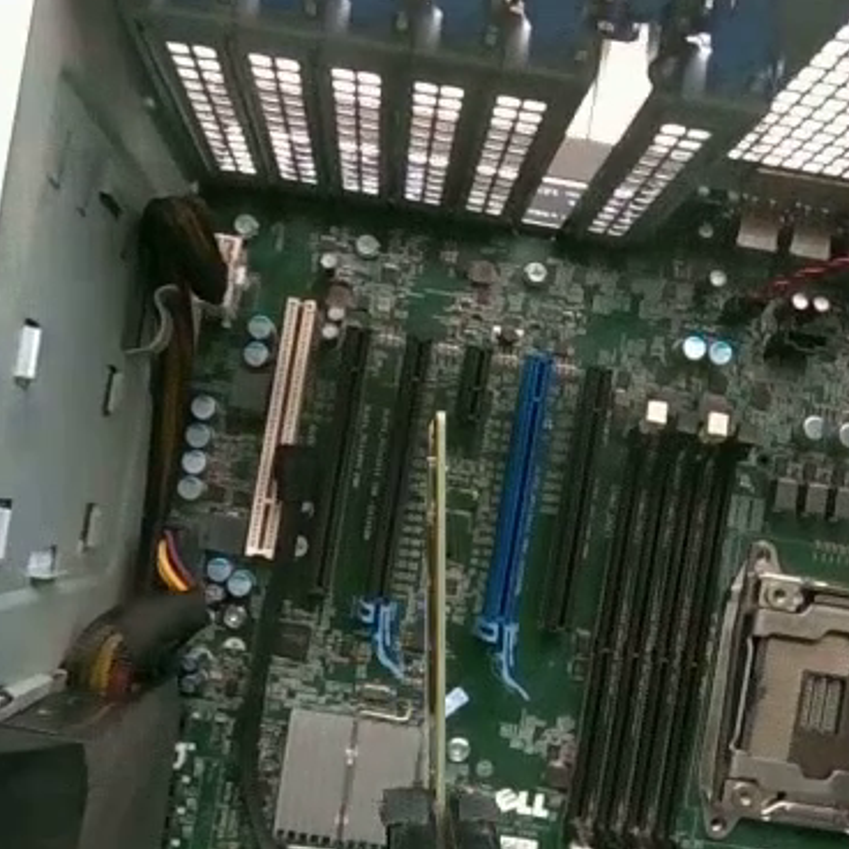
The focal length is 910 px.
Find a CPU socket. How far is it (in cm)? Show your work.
Pixel: (822, 670)
Opposite edges: (803, 824), (841, 587)
Size in pixels = √((841 − 803)² + (824 − 587)²) = 240 px
Physical size ≈ 8.2 cm
Distance = focal length × physical size ÷ size in pixels = 910 × 8.2 ÷ 240 = 31.1 cm
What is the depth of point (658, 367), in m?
0.314
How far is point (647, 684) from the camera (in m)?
0.312
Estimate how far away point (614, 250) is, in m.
0.314
